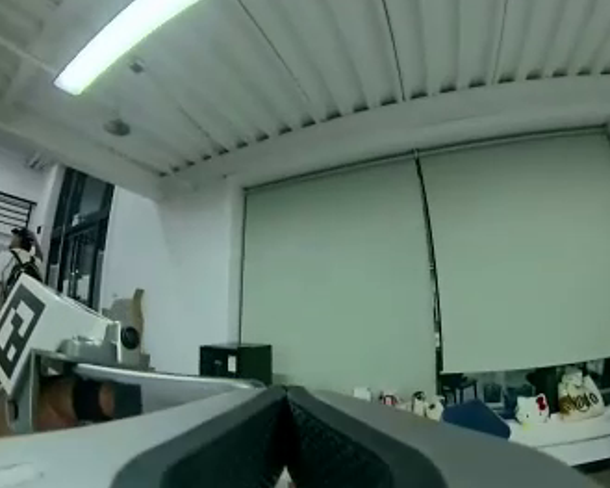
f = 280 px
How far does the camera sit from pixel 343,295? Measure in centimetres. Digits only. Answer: 251.0
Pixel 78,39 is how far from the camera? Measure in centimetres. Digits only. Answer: 135.1
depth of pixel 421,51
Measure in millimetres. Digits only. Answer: 1778
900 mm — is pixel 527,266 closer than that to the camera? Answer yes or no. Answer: No
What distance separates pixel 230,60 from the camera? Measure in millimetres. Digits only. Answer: 1837
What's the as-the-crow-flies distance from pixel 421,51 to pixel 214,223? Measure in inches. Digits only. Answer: 101.9
